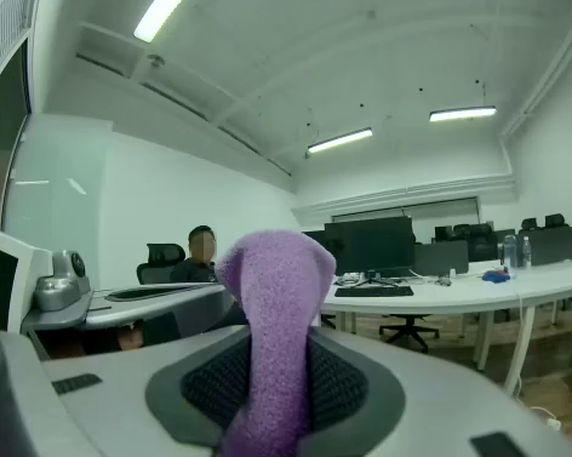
Distance of the surface at [425, 198] from the lens, in metres? Just the number. -> 3.33
For this image, determine the depth of the surface at [272, 80]. (Unit: metres) Just the number. -> 2.21
Relative to the surface at [341, 239], how far back does the surface at [285, 75] sit, in metres? Just the number. -> 0.88
Say how far the surface at [341, 239] is from the surface at [285, 75]. (Unit: metres) Just the number. -> 2.40
Find the distance between the surface at [125, 103] and the surface at [272, 80]. (Unit: metres) Just the number. -> 2.08
